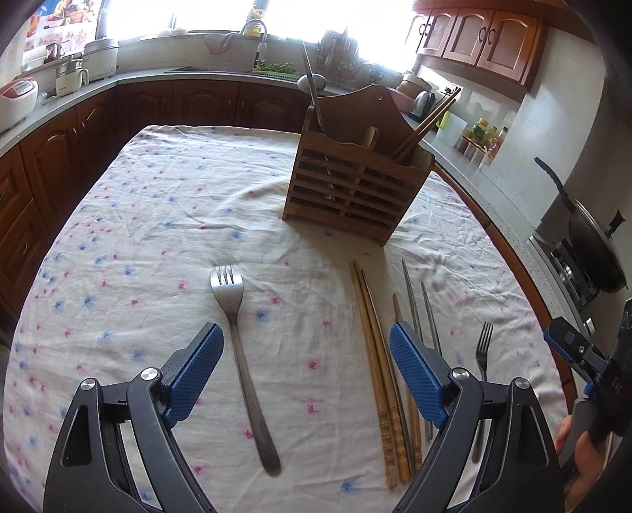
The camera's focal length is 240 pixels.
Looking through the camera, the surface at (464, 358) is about 0.222 m away.
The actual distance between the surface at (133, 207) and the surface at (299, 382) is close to 0.275 m.
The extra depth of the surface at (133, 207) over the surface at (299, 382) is 0.074 m.
